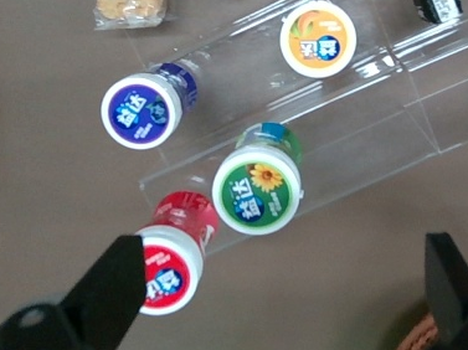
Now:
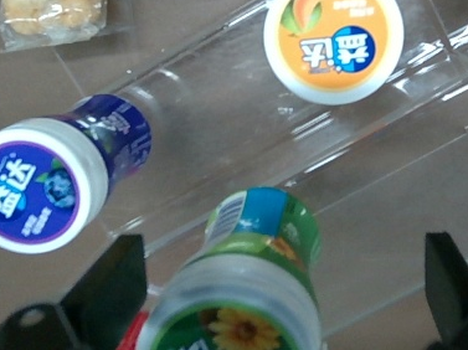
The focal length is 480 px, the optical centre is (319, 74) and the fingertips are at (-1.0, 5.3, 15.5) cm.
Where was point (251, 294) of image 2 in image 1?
[270, 159]
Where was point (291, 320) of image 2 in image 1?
[287, 173]
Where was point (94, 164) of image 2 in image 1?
[177, 101]
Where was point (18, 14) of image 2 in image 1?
[107, 5]
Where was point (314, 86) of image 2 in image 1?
[305, 66]
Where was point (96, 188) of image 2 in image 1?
[177, 114]
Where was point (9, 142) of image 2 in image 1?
[132, 84]
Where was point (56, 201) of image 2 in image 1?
[155, 120]
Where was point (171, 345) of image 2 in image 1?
[231, 180]
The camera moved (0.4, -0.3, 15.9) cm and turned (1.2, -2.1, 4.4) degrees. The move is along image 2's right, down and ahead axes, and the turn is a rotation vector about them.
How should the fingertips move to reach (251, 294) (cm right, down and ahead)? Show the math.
In image 1: (270, 159)
Lens distortion: small
Without the rotation = (270, 159) rotated by (-1.2, 2.1, -4.4) degrees = (295, 172)
Disparity in y = 172 - 294 = -122 px
Pixels from centre = 172 - 74 = 98 px
Depth = (focal length * move down - pixels from centre * move ahead) / disparity = (480 * (-0.3) - 98 * 15.9) / (-122) = (-144 - 1558.2) / (-122) = -1702.2 / (-122) = 14.0 cm
Right of the camera = (x - centre x) * depth / focal length = (251 - 319) * 14.0 / 480 = -2.0 cm
Down from the camera = (y - centre y) * depth / focal length = (294 - 74) * 14.0 / 480 = 6.4 cm
From the fingertips = (right, down, depth) - fingertips = (-2.0, 6.4, 14.0) - (-1.0, 5.3, 15.5) = (-1.0, 1.1, -1.5) cm
Between the fingers? yes
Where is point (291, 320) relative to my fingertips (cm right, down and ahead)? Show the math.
In image 1: (287, 173)
Lens distortion: small
Without the rotation = (287, 173) rotated by (-1.2, 2.1, -4.4) degrees = (313, 185)
Disparity in y = 185 - 320 = -135 px
Pixels from centre = 185 - 74 = 111 px
Depth = (focal length * move down - pixels from centre * move ahead) / disparity = (480 * (-0.3) - 111 * 15.9) / (-135) = (-144 - 1764.9) / (-135) = -1908.9 / (-135) = 14.1 cm
Right of the camera = (x - centre x) * depth / focal length = (291 - 319) * 14.1 / 480 = -0.8 cm
Down from the camera = (y - centre y) * depth / focal length = (320 - 74) * 14.1 / 480 = 7.2 cm
From the fingertips = (right, down, depth) - fingertips = (-0.8, 7.2, 14.1) - (-1.0, 5.3, 15.5) = (0.2, 1.9, -1.4) cm
Between the fingers? no
